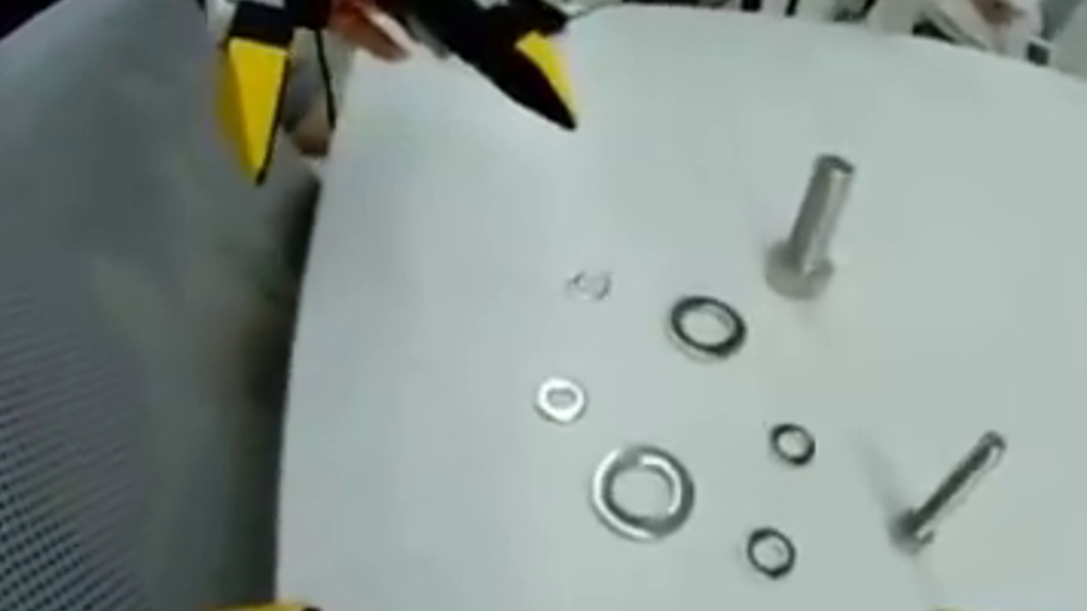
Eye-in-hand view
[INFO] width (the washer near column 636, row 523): 35 millimetres.
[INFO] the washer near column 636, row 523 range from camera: 213 millimetres.
